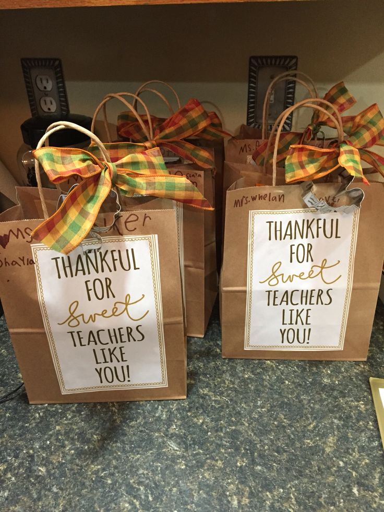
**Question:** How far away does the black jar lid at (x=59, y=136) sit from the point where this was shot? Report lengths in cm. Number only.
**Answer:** 91.2

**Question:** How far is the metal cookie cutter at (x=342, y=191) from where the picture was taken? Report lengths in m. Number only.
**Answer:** 0.781

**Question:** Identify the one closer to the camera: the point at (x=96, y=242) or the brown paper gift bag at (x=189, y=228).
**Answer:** point at (x=96, y=242)

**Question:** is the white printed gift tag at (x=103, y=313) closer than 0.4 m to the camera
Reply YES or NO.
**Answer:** NO.

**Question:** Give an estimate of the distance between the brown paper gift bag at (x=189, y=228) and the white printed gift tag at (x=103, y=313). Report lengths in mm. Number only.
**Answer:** 174

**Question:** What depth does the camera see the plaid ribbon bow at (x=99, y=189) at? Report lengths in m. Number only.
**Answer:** 0.706

